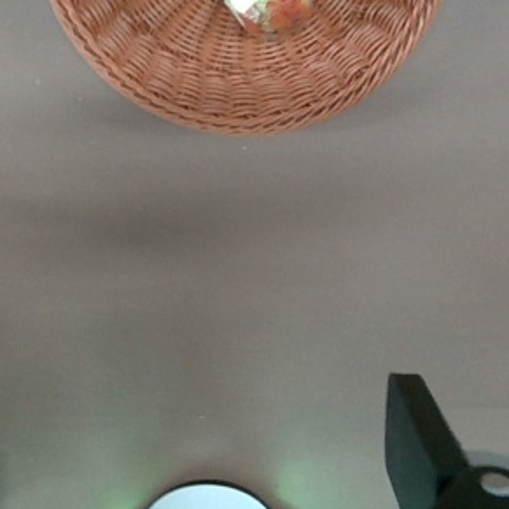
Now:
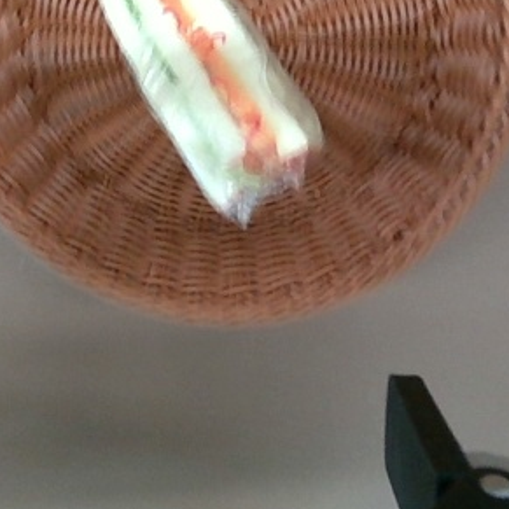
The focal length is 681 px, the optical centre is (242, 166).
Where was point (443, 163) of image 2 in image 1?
[393, 25]
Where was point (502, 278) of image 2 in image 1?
[436, 130]
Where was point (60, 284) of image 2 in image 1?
[107, 115]
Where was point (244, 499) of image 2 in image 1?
[233, 302]
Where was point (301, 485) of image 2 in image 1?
[278, 292]
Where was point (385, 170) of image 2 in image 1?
[353, 34]
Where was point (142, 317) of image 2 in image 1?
[167, 146]
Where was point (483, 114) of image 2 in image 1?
out of view
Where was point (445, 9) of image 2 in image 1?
out of view
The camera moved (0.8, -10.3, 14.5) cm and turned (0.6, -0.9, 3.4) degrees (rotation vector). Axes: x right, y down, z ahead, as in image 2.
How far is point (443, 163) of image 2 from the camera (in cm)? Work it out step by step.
Same point in image 1: (393, 25)
Lens distortion: small
Corrected for the turn = (393, 25) rotated by (-0.6, 0.9, -3.4) degrees = (395, 23)
Shift in y = 23 − 163 = -140 px
Pixels from centre = 23 − 166 = -143 px
Depth = (focal length × move down − pixels from centre × move ahead) / shift = (681 × (-10.3) − (-143) × 14.5) / (-140) = (-7014.3 − (-2073.5)) / (-140) = -4940.8 / (-140) = 35.3 cm
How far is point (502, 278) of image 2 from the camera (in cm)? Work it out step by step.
Same point in image 1: (436, 130)
Lens distortion: small
Corrected for the turn = (436, 130) rotated by (-0.6, 0.9, -3.4) degrees = (445, 125)
Shift in y = 125 − 278 = -153 px
Pixels from centre = 125 − 166 = -41 px
Depth = (focal length × move down − pixels from centre × move ahead) / shift = (681 × (-10.3) − (-41) × 14.5) / (-153) = (-7014.3 − (-594.5)) / (-153) = -6419.8 / (-153) = 42.0 cm
